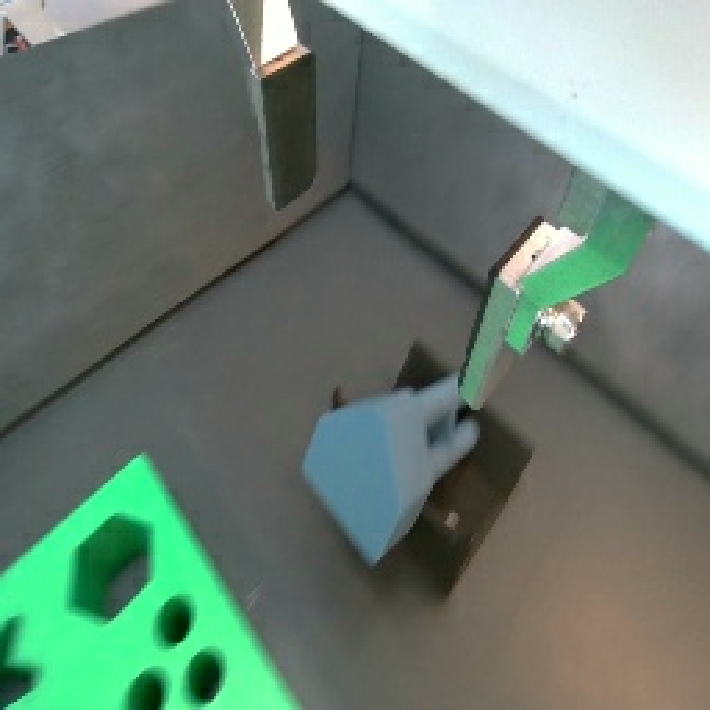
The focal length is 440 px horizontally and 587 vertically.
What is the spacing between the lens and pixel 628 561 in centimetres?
33.1

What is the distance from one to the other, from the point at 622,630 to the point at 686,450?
148 mm

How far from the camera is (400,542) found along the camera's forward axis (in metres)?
0.335

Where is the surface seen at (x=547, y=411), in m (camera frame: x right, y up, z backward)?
(0.185, -0.037, -0.398)

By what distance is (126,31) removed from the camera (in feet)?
1.365

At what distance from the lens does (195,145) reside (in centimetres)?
45.1

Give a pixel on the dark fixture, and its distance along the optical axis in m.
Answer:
(472, 514), 0.340 m

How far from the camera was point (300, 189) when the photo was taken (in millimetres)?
169

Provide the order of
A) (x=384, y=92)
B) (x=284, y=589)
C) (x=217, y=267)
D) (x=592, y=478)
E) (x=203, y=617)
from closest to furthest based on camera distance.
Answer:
(x=203, y=617) → (x=284, y=589) → (x=592, y=478) → (x=217, y=267) → (x=384, y=92)

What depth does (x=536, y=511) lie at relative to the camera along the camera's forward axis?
0.350 meters

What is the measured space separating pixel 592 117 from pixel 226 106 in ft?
1.545

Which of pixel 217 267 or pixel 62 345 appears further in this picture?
pixel 217 267

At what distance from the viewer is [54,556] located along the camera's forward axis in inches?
10.79

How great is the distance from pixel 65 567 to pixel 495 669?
28.5cm

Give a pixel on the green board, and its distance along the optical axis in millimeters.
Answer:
(115, 597), 306 millimeters

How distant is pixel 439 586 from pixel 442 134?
368 millimetres

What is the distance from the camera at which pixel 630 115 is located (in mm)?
61

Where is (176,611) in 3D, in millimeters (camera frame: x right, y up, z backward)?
(-108, -121, -273)

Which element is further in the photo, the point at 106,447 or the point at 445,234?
the point at 445,234
